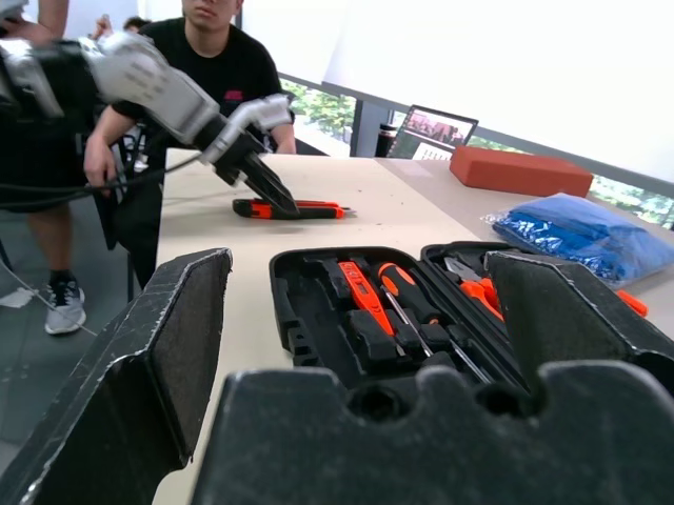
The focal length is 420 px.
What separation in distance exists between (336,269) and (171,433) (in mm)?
308

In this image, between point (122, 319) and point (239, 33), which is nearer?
point (122, 319)

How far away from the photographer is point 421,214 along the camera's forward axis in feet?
1.94

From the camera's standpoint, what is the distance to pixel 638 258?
1.504ft

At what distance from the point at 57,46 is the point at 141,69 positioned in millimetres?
68

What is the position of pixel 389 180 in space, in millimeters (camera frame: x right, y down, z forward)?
(99, -122, 723)

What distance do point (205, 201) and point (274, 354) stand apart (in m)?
0.29

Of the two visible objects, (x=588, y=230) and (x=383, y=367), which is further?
(x=588, y=230)

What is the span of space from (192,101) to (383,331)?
29.1 centimetres

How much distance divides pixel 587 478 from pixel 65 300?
1.61m

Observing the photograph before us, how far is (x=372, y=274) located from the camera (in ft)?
1.28

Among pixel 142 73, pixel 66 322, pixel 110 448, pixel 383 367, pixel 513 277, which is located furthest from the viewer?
pixel 66 322

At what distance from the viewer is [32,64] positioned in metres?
0.34

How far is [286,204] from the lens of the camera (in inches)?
18.77

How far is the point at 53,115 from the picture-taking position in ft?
1.21

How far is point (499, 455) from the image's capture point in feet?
0.13

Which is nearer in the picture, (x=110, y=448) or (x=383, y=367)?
(x=110, y=448)

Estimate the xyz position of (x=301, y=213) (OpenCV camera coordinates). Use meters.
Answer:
(-0.037, -0.045, 0.504)

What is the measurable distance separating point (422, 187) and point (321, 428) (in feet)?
2.27

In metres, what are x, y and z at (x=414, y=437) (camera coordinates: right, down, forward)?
(0.009, 0.019, 0.043)

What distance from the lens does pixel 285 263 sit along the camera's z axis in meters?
0.37

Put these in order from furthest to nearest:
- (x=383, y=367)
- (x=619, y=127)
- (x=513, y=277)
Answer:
(x=619, y=127)
(x=383, y=367)
(x=513, y=277)

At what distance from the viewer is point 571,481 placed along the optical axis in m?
0.04
